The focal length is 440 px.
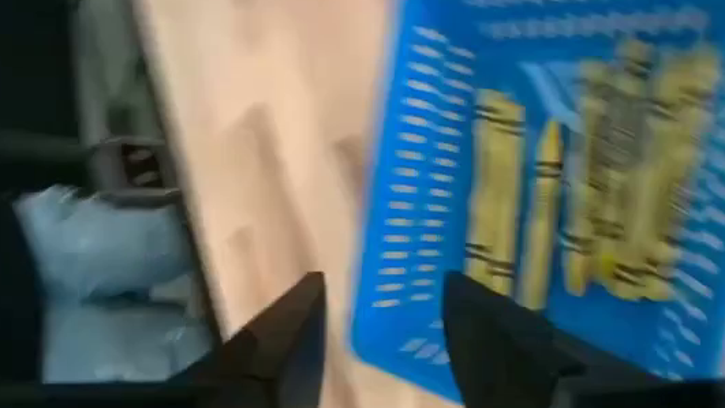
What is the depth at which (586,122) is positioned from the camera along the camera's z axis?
6.99 inches

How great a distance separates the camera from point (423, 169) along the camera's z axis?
195 millimetres

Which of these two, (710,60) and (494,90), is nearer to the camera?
(710,60)

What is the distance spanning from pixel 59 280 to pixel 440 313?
634 millimetres

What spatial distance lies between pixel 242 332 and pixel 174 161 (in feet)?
0.982

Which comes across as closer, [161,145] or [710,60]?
[710,60]

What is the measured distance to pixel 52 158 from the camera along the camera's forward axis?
146.8 cm

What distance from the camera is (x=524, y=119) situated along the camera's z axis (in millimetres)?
193

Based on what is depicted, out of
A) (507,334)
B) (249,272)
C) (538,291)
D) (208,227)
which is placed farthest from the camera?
(208,227)

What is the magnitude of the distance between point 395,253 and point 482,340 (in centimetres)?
11.0

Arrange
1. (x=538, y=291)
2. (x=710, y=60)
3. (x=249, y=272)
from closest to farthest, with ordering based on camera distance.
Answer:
(x=710, y=60)
(x=538, y=291)
(x=249, y=272)

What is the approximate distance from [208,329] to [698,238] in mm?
290

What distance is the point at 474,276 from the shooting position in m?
0.201

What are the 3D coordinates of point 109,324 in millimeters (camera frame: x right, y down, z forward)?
(-386, 184, 655)

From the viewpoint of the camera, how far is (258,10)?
29.6 centimetres

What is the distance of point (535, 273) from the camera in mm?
190

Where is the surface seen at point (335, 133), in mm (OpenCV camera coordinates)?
(-16, -41, 258)

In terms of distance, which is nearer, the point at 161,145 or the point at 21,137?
the point at 161,145

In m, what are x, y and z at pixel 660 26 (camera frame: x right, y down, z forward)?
(0.105, -0.062, 0.159)

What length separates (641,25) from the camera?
0.529 ft

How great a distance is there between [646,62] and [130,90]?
0.357 metres

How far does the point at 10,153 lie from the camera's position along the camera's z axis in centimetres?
136.1

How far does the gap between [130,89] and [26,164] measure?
53.68 inches
